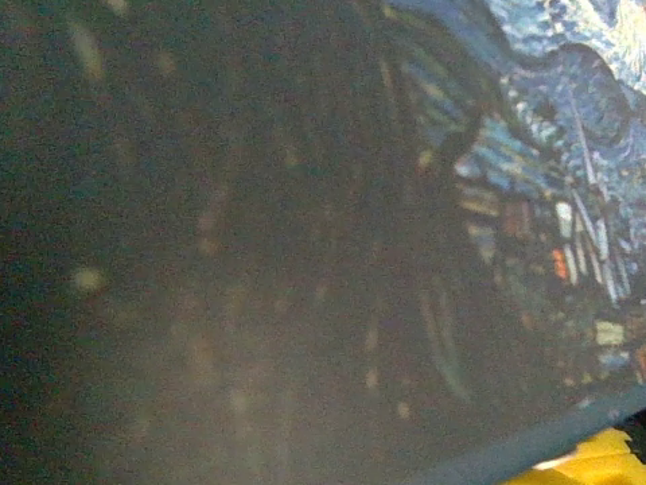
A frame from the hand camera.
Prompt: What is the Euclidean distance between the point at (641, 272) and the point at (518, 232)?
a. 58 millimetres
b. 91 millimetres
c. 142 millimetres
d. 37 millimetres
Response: d

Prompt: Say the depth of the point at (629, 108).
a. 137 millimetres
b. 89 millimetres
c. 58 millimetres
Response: b

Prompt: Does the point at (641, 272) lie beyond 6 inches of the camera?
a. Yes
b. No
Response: b

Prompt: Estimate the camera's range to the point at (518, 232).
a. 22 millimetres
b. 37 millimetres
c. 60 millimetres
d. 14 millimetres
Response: c

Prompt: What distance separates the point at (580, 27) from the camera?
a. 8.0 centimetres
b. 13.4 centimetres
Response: a

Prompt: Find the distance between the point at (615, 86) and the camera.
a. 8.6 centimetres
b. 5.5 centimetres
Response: a

